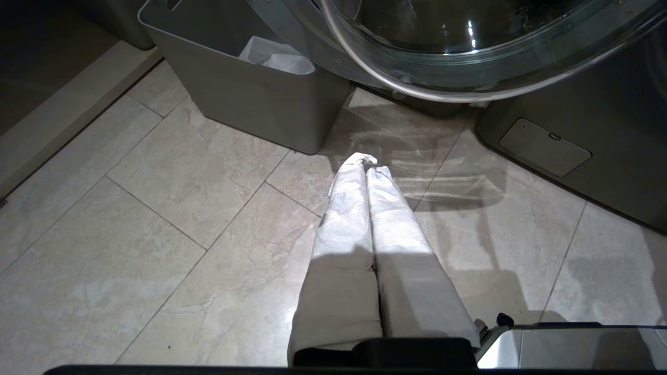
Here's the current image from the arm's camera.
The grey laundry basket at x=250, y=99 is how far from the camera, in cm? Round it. 71
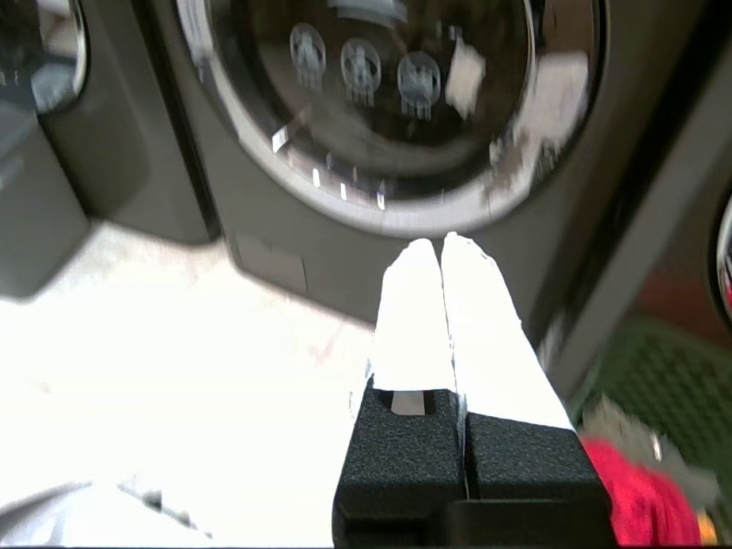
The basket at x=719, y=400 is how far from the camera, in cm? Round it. 72
